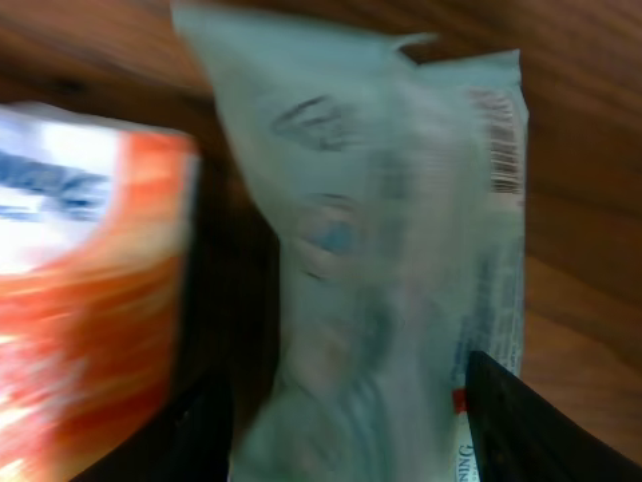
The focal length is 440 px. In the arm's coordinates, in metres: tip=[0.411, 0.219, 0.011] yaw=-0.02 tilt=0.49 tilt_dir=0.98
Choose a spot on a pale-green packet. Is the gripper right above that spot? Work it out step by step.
Pale-green packet: at (377, 139)
Spot straight below the gripper: (333, 394)
Gap right in the image ≈ 0.011 m
Gap up in the image ≈ 0.058 m
Image right, in the arm's axes = (cos(yaw), sin(yaw)) = (cos(-0.02), sin(-0.02)) = (1.000, -0.020)
Image up, in the arm's axes = (-sin(yaw), cos(yaw)) = (0.020, 1.000)
Move = gap right · image right + gap up · image up = 0.011 · (1.000, -0.020) + 0.058 · (0.020, 1.000) = (0.012, 0.058) m
Target = tip + move = (0.411, 0.219) + (0.012, 0.058) = (0.423, 0.277) m
Length of the move = √(0.012² + 0.058²) = 0.059 m
Lined up (within 0.02 m)? 0.059 ≥ 0.02, so no
